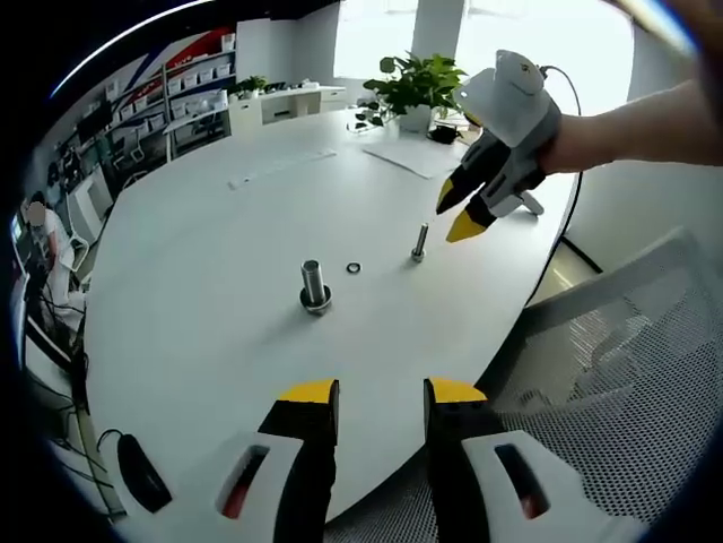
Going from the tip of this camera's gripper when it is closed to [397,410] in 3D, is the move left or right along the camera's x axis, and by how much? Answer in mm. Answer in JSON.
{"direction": "right", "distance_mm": 21}

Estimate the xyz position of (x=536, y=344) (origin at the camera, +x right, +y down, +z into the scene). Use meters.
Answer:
(0.220, 0.096, 0.270)

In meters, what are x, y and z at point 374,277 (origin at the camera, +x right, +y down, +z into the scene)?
(-0.004, 0.003, 0.314)

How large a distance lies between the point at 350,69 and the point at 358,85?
379 millimetres

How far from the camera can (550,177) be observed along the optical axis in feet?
2.590

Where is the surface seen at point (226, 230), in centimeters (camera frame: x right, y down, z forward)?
(-26.7, -7.9, 35.7)

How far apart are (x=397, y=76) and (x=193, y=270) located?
91.5cm

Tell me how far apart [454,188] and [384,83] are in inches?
29.04

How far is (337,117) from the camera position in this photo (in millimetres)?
954

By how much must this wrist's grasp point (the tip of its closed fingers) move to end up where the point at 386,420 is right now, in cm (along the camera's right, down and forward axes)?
(1.1, 8.8, 7.4)

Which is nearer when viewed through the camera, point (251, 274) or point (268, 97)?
point (251, 274)

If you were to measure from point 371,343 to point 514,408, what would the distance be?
186 mm

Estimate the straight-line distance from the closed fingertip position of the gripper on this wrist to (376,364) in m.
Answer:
0.120

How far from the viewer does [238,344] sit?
0.760 feet

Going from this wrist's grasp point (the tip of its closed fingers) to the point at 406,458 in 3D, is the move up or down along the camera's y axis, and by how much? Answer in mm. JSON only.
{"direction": "down", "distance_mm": 120}

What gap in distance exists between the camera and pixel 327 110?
2729 mm

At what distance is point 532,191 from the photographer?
0.605 metres

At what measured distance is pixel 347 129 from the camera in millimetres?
728

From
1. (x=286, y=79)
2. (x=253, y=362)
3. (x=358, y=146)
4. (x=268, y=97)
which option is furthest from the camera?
(x=286, y=79)

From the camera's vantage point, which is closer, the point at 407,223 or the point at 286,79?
the point at 407,223

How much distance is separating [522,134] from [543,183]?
2.605 feet

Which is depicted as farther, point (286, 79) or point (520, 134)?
point (286, 79)

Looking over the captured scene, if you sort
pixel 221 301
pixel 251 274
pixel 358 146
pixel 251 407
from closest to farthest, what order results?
pixel 251 407
pixel 221 301
pixel 251 274
pixel 358 146

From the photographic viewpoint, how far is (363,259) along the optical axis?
0.335m

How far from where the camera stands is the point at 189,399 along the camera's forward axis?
175 mm

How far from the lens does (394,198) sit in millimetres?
452

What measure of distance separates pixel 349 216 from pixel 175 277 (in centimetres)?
31.5
